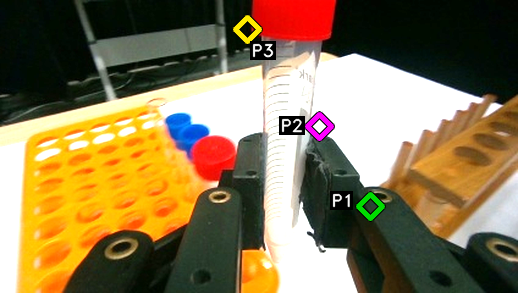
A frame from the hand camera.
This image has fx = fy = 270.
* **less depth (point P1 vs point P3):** Point P1
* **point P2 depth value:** 36 cm
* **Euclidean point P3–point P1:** 245 cm
